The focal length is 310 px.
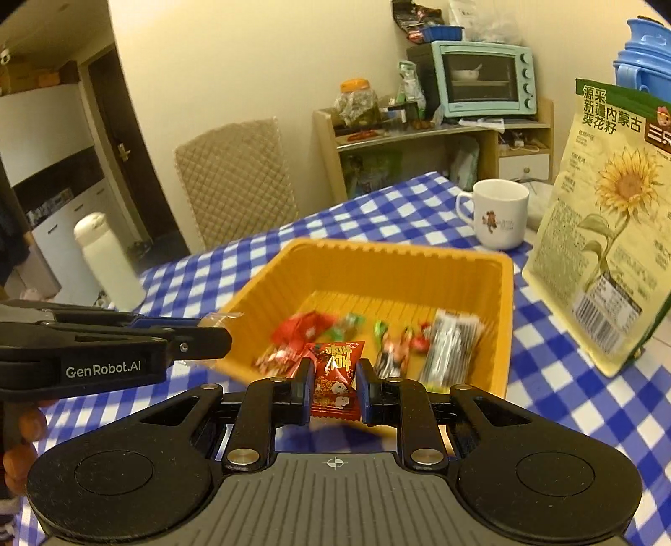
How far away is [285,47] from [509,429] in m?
1.38

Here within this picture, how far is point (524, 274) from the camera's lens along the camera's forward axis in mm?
354

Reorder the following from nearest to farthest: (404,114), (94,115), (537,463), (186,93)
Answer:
1. (537,463)
2. (404,114)
3. (186,93)
4. (94,115)

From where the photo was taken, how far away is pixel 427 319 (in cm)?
33.5

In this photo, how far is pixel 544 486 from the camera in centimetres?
4.1

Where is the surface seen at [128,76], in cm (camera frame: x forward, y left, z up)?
(89.4, 89.7, 92.5)

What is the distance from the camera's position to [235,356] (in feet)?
1.03

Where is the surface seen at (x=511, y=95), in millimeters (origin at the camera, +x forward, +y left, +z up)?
(908, -687, 759)

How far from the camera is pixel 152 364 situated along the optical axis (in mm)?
100

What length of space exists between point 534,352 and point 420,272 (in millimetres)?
152

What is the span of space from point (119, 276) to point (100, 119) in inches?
117.22

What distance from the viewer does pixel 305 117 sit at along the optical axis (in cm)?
115.9

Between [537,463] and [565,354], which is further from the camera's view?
[565,354]

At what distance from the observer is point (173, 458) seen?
51 millimetres

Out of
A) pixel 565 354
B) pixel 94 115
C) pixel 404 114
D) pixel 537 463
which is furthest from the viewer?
pixel 94 115

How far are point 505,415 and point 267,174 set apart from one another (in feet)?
3.95

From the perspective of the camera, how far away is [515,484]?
0.04 meters

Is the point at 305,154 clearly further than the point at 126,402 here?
Yes

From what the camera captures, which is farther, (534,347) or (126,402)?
(126,402)

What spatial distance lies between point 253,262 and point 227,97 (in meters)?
0.97

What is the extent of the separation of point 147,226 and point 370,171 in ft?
8.62

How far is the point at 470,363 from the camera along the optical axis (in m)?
0.27

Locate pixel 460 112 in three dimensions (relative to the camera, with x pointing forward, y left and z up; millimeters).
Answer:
(928, -449, 637)
